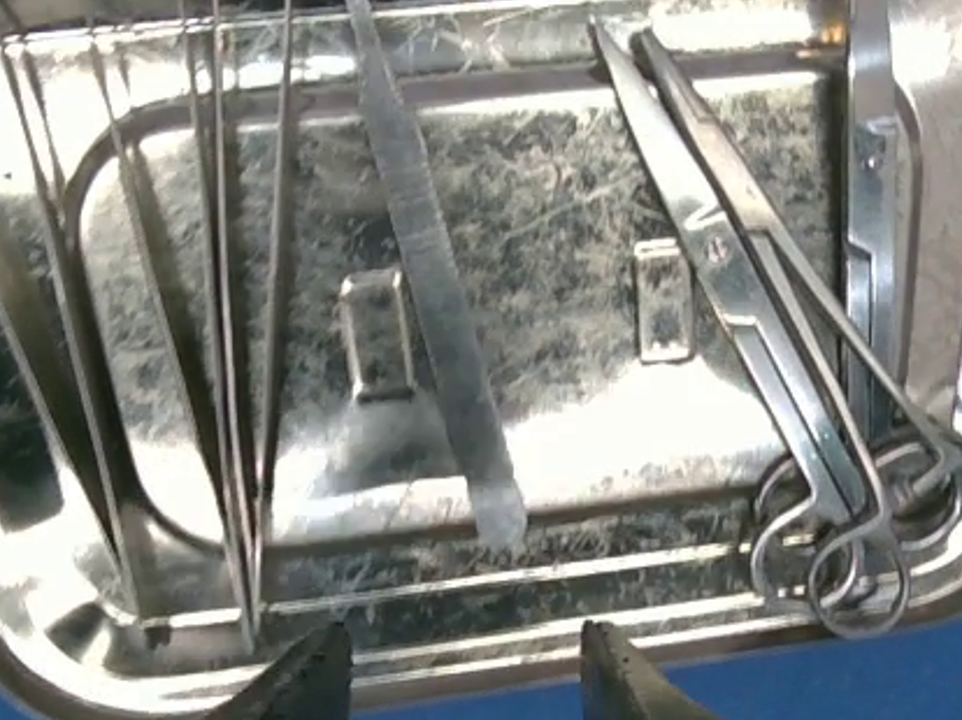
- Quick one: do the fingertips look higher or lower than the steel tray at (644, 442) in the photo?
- lower
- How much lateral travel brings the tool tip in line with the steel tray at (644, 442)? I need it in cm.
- right 3.6 centimetres
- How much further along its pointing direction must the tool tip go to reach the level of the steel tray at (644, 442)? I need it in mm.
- 58 millimetres
